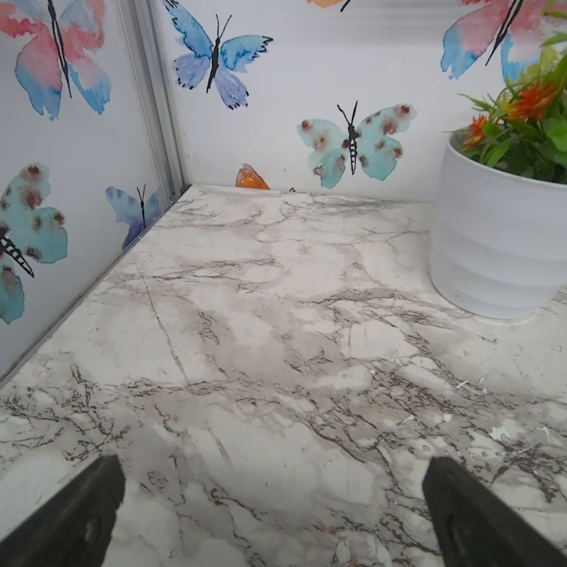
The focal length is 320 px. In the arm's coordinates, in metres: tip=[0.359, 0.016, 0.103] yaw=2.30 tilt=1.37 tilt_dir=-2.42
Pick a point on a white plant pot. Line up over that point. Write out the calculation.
White plant pot: at (519, 231)
Spot straight below the gripper: (271, 565)
Error right in the picture ≈ 0.163 m
Error up in the picture ≈ 0.140 m
Picture right, in the arm's axes = (cos(yaw), sin(yaw)) = (cos(2.30), sin(2.30)) = (-0.666, 0.746)
Picture up, in the arm's axes = (-sin(yaw), cos(yaw)) = (-0.746, -0.666)
Move = error right * picture right + error up * picture up = 0.163 * (-0.666, 0.746) + 0.140 * (-0.746, -0.666) = (-0.213, 0.028) m
New position = tip + move = (0.359, 0.016) + (-0.213, 0.028) = (0.146, 0.044) m
Length of the move = sqrt((-0.213)^2 + 0.028^2) = 0.215 m
Lined up before moving (within 0.02 m)? 0.215 >= 0.02, so no
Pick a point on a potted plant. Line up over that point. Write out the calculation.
Potted plant: at (550, 176)
Spot straight below the gripper: (271, 565)
Error right in the picture ≈ 0.174 m
Error up in the picture ≈ 0.149 m
Picture right, in the arm's axes = (cos(yaw), sin(yaw)) = (cos(2.30), sin(2.30)) = (-0.666, 0.746)
Picture up, in the arm's axes = (-sin(yaw), cos(yaw)) = (-0.746, -0.666)
Move = error right * picture right + error up * picture up = 0.174 * (-0.666, 0.746) + 0.149 * (-0.746, -0.666) = (-0.227, 0.031) m
New position = tip + move = (0.359, 0.016) + (-0.227, 0.031) = (0.132, 0.047) m
Length of the move = sqrt((-0.227)^2 + 0.031^2) = 0.229 m
Lined up before moving (within 0.02 m)? 0.229 >= 0.02, so no
